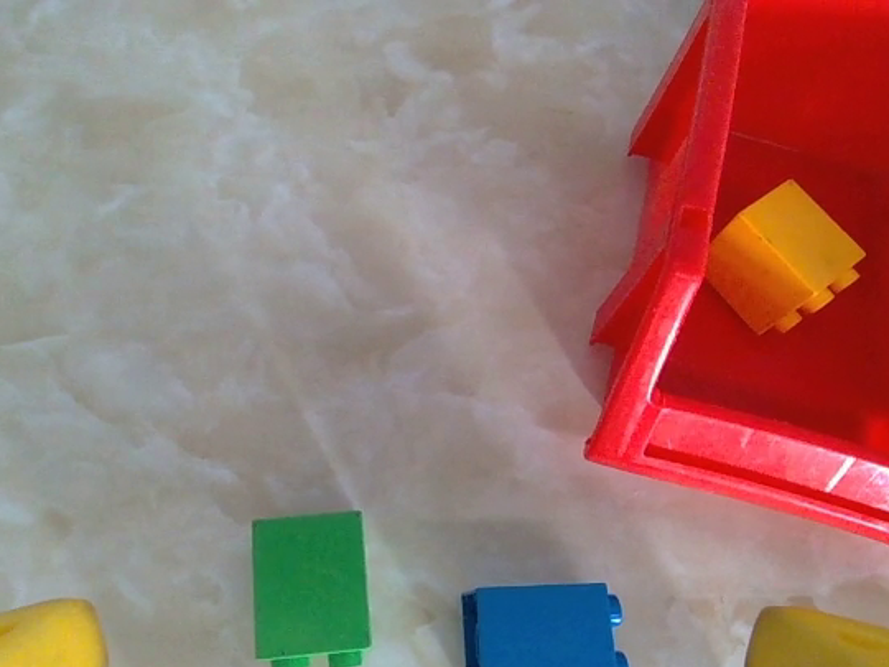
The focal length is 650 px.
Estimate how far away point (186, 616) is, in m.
0.205
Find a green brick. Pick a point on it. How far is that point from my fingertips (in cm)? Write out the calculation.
Where the fingertips would meet: pixel (425, 637), depth ≈ 9.4 cm
Green brick: pixel (310, 613), depth ≈ 17.8 cm
Forward = object depth - fingertip depth = 17.8 - 9.4 = 8.4 cm
Right of the fingertips ≈ -3.1 cm
Down from the fingertips ≈ 2.4 cm
Straight-line distance = sqrt(forward^2 + right^2 + down^2) = sqrt(8.4^2 + (-3.1)^2 + 2.4^2) = 9.3 cm
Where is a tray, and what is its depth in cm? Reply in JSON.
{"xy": [679, 247], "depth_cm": 17.0}
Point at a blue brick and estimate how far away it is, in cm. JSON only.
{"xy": [544, 644], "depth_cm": 18.0}
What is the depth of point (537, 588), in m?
0.185
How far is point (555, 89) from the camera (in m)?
0.285
